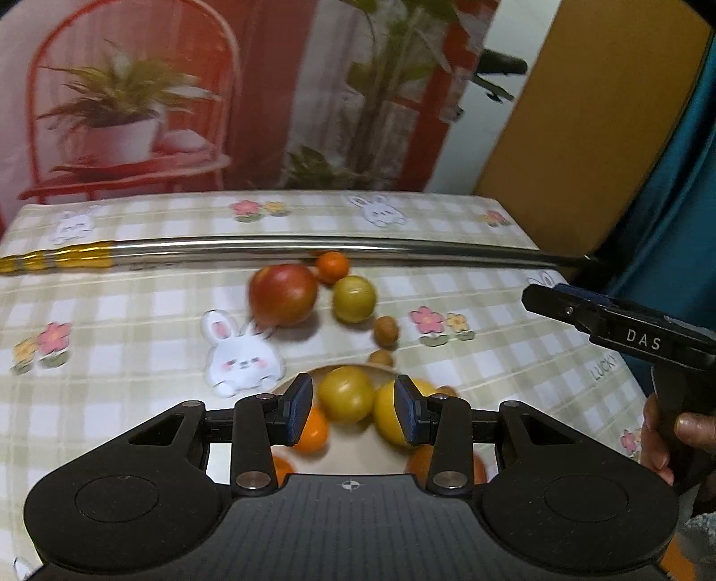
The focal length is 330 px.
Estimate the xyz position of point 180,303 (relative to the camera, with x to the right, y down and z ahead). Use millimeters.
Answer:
(-173, 1, 307)

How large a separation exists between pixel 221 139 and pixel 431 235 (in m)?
0.428

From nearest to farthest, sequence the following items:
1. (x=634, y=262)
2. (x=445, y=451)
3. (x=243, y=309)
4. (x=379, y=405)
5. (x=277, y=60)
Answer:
1. (x=445, y=451)
2. (x=379, y=405)
3. (x=243, y=309)
4. (x=277, y=60)
5. (x=634, y=262)

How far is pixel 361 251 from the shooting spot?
39.5 cm

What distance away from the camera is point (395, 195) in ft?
1.836

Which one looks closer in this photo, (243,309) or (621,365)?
(243,309)

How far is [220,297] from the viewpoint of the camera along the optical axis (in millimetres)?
326

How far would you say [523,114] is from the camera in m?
0.529

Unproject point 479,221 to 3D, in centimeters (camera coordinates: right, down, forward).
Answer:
(23.7, -14.9, 57.1)

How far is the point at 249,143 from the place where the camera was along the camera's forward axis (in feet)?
1.909

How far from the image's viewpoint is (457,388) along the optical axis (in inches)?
12.80

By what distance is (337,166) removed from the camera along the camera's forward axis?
2.283 ft

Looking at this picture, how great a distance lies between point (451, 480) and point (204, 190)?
69.2 cm

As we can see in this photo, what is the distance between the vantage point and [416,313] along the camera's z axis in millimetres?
381

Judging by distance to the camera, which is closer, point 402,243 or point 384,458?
point 384,458

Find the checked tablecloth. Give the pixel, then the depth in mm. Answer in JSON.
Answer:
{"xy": [134, 313], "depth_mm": 283}

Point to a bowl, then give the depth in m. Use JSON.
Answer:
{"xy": [384, 373], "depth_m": 0.286}

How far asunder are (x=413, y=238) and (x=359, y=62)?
372mm

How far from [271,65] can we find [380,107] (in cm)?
24.8
